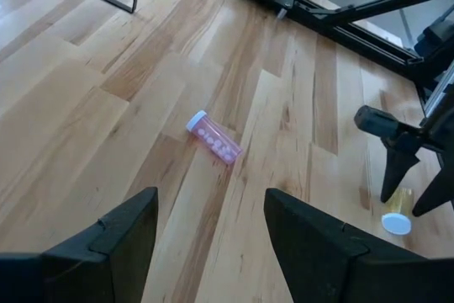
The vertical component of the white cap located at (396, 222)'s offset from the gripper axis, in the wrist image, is 0.12 metres down.
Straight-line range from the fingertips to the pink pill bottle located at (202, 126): 0.19 metres.
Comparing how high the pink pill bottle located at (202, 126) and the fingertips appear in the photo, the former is higher.
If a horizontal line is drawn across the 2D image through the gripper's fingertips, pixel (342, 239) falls below it.
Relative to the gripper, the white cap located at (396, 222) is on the right.
